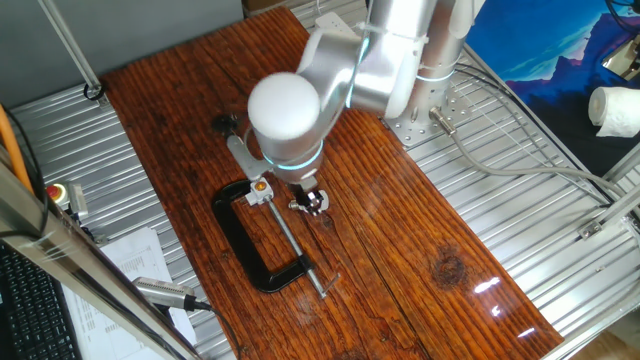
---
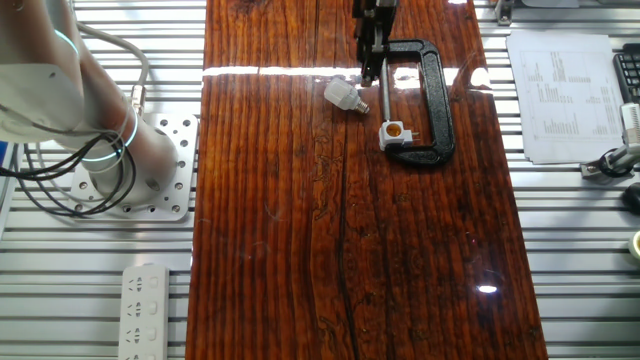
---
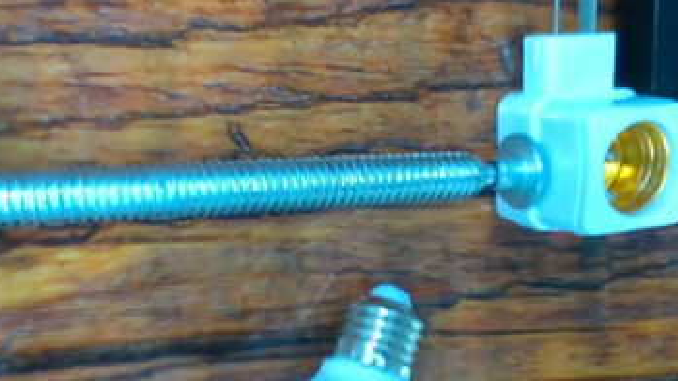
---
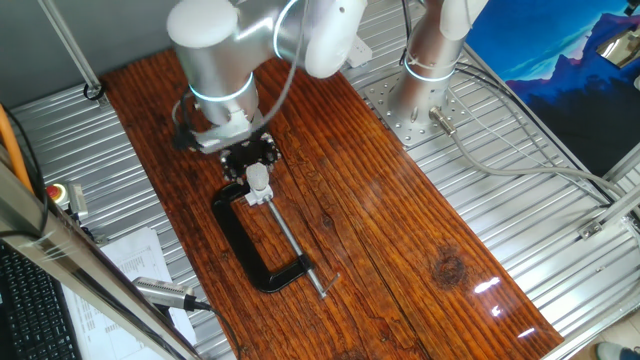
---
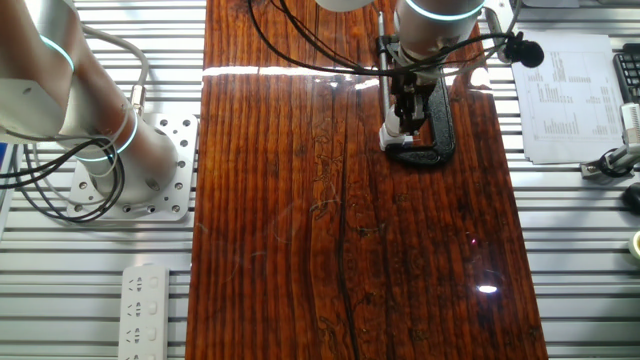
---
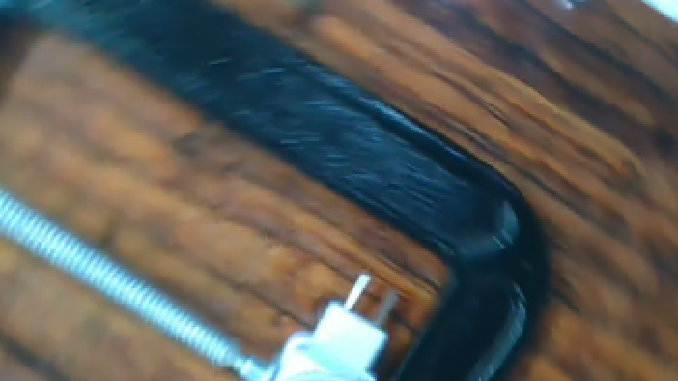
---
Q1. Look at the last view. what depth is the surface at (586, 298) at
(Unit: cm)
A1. 38.2 cm

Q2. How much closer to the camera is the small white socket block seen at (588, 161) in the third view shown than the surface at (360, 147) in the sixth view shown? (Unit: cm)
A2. 10.9 cm

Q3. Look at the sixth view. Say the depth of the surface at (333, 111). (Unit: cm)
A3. 37.0 cm

